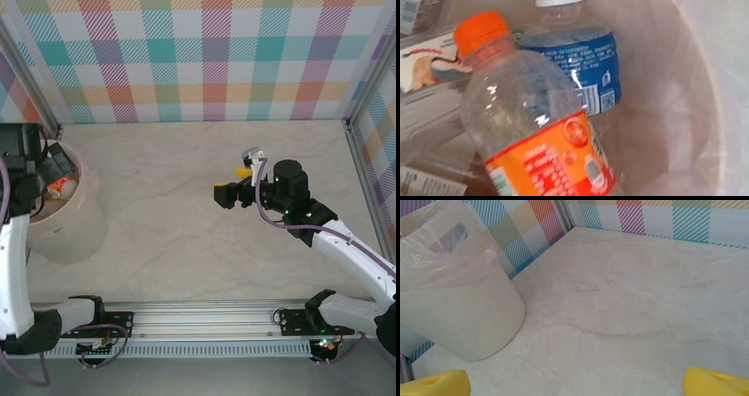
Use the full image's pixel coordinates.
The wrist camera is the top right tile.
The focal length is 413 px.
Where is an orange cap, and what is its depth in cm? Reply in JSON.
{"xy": [483, 33], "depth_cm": 21.2}
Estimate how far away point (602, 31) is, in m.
0.248
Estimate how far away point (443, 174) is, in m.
0.264
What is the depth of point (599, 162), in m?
0.192
